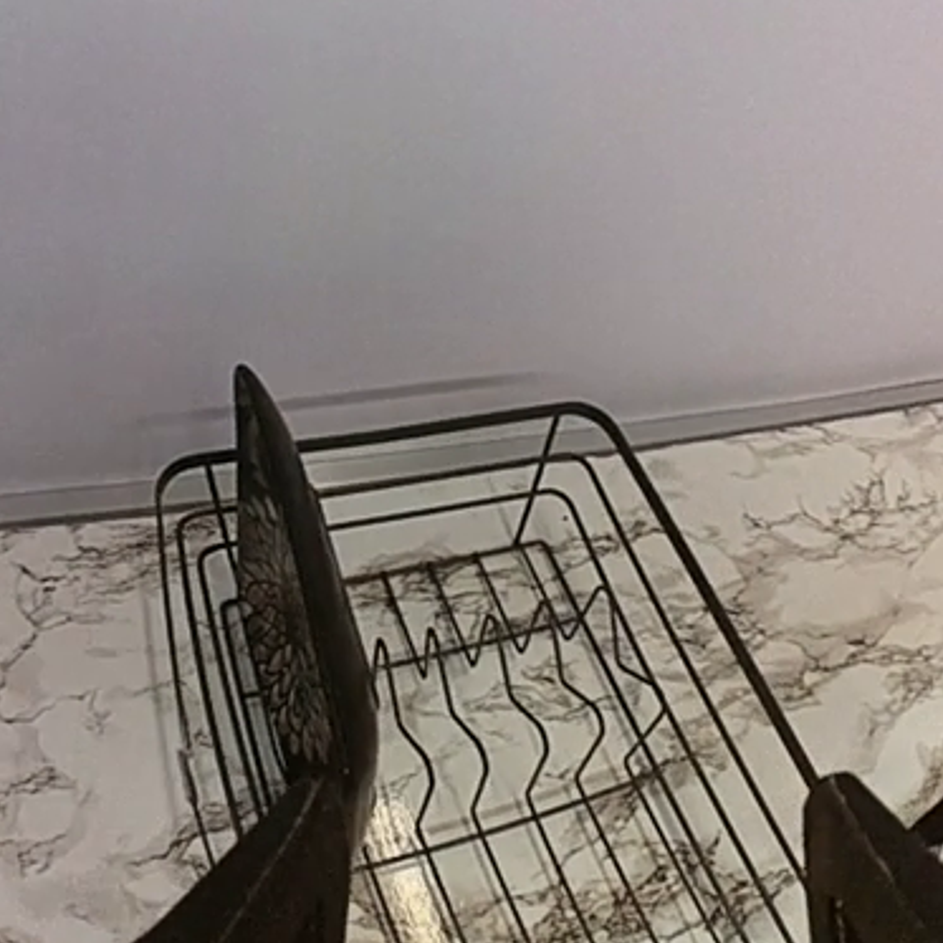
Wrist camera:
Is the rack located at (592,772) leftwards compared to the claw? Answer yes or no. No
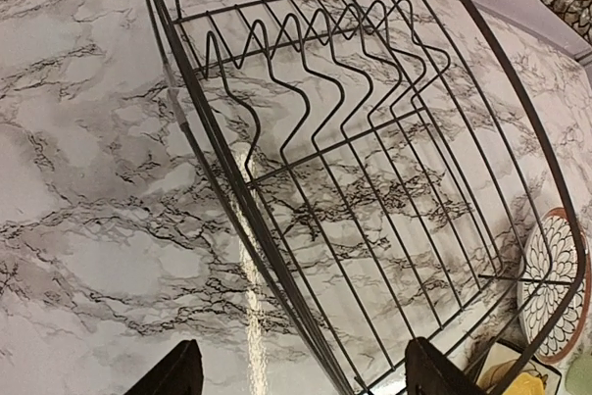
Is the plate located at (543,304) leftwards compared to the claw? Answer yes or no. No
